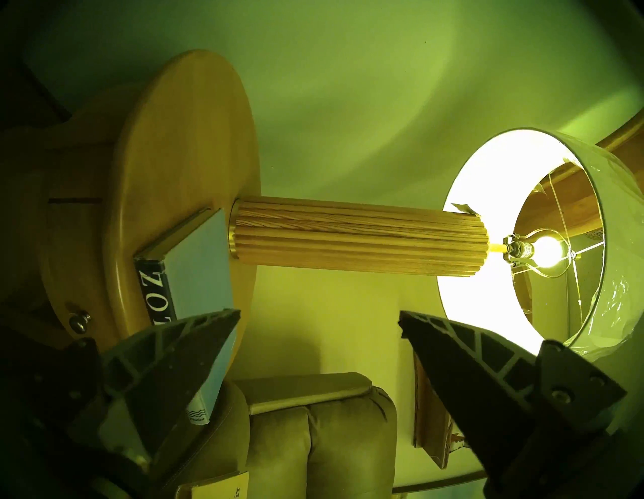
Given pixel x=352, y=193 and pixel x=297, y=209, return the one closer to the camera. pixel x=297, y=209
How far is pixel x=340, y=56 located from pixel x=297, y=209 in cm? 32.5
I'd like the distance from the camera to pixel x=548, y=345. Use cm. 5.7
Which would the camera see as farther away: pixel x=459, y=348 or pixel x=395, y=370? pixel x=395, y=370
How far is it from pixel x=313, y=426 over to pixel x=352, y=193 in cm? 87.1
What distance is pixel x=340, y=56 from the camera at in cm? 43.7
